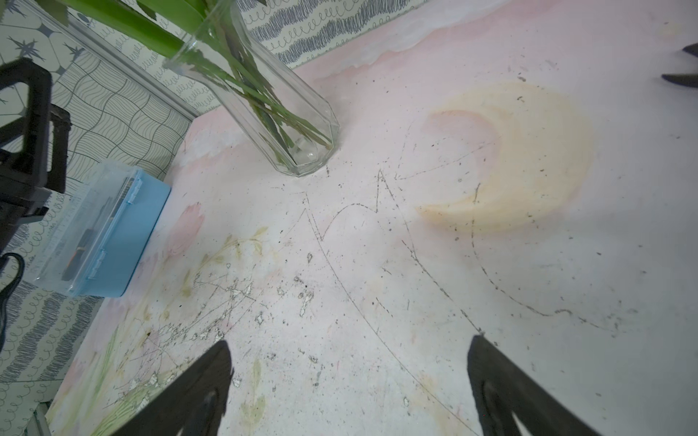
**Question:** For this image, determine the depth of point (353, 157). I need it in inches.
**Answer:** 12.2

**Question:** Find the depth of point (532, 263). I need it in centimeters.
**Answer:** 17.1

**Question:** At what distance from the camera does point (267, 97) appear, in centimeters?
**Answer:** 26.4

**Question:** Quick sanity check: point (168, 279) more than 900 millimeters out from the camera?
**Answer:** No.

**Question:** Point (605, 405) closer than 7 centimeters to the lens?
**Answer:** No.

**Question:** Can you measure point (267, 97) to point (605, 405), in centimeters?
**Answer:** 33.7

